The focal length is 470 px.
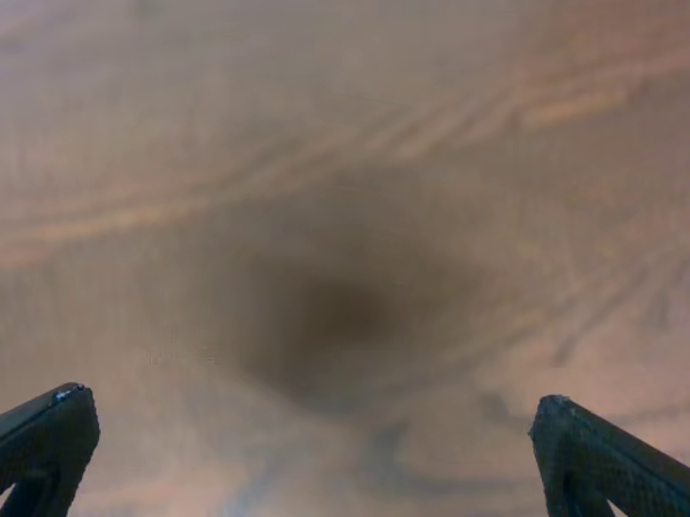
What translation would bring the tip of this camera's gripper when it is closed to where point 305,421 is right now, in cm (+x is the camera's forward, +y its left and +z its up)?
(17.7, 1.6, -6.1)

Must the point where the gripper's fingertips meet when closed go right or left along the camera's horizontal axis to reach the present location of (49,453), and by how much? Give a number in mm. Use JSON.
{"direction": "left", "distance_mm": 45}

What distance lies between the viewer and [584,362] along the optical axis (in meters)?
0.296

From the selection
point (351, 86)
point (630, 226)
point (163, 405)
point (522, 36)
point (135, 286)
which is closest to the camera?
point (163, 405)

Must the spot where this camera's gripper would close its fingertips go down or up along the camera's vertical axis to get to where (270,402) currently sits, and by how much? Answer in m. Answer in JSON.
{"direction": "down", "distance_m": 0.052}

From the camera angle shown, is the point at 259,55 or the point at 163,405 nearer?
the point at 163,405

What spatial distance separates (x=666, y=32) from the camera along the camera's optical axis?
0.447 meters

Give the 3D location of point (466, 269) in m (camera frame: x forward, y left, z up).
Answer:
(0.323, -0.081, -0.007)

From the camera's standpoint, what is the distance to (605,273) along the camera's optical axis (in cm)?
32.6

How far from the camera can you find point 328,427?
0.271 m

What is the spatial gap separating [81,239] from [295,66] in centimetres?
23.1

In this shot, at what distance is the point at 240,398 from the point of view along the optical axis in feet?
0.903

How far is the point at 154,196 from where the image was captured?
0.340 metres

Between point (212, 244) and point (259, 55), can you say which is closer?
point (212, 244)

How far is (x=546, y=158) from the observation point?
370 mm

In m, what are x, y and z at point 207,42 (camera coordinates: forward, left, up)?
(0.421, 0.127, 0.200)

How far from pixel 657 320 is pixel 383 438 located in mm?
193

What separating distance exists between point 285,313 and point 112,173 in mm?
181

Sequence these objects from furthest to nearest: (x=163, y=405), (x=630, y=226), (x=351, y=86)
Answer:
(x=351, y=86), (x=630, y=226), (x=163, y=405)

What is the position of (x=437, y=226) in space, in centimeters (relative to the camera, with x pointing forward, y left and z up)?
(33.8, -6.5, 2.3)

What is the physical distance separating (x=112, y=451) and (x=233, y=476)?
0.072m

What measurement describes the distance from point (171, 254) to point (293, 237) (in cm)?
8.6

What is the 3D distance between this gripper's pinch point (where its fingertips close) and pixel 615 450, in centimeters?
5.3

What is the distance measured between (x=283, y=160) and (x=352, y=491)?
0.773ft

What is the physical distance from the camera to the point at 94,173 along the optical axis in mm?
348

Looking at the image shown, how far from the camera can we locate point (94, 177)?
0.346 m

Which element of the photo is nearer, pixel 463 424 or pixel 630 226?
pixel 463 424
